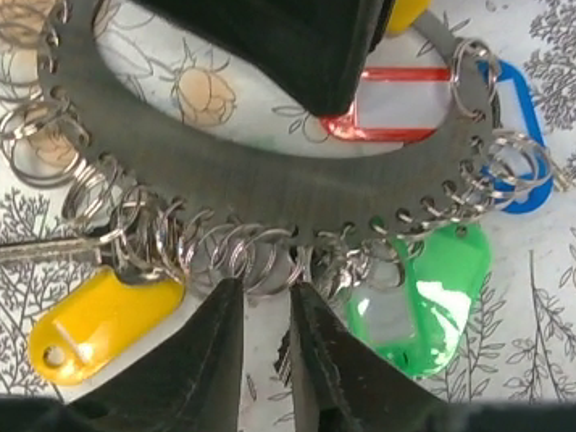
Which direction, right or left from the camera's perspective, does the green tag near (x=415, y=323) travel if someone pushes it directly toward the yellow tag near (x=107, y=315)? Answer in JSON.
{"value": "left"}
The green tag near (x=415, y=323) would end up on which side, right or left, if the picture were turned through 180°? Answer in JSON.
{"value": "left"}
